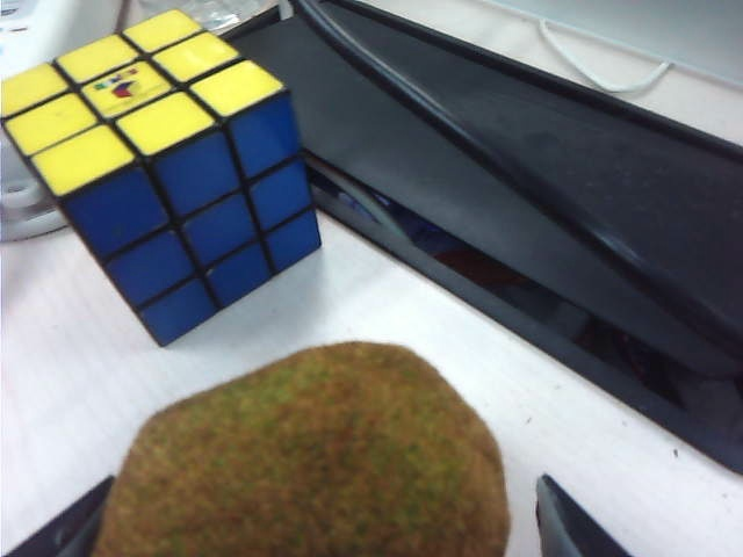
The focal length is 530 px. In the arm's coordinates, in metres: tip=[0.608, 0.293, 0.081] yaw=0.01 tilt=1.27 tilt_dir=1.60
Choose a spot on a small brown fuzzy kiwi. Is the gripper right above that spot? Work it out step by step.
Small brown fuzzy kiwi: pixel (309, 457)
Where the gripper would land: (328, 482)
Offset right in the picture ≈ 0.000 m
Offset up in the picture ≈ -0.004 m
Picture right, in the arm's axes = (cos(yaw), sin(yaw)) = (cos(0.01), sin(0.01)) = (1.000, 0.010)
Picture up, in the arm's axes = (-sin(yaw), cos(yaw)) = (-0.010, 1.000)
Move = offset right * picture right + offset up * picture up = 0.000 * (1.000, 0.010) + (-0.004) * (-0.010, 1.000) = (0.000, -0.004) m
Goal = tip + move = (0.608, 0.293) + (0.000, -0.004) = (0.608, 0.289) m
Length of the move = sqrt(0.000^2 + (-0.004)^2) = 0.004 m
Lined up (within 0.02 m)? 0.004 < 0.02, so yes
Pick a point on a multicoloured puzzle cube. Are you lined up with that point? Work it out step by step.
Multicoloured puzzle cube: pixel (170, 170)
Where the gripper would land: (328, 482)
Offset right in the picture ≈ -0.037 m
Offset up in the picture ≈ 0.058 m
Picture right, in the arm's axes = (cos(yaw), sin(yaw)) = (cos(0.01), sin(0.01)) = (1.000, 0.010)
Picture up, in the arm's axes = (-sin(yaw), cos(yaw)) = (-0.010, 1.000)
Move = offset right * picture right + offset up * picture up = -0.037 * (1.000, 0.010) + 0.058 * (-0.010, 1.000) = (-0.038, 0.058) m
Goal = tip + move = (0.608, 0.293) + (-0.038, 0.058) = (0.570, 0.351) m
Length of the move = sqrt((-0.038)^2 + 0.058^2) = 0.069 m
Lined up (within 0.02 m)? 0.069 >= 0.02, so no
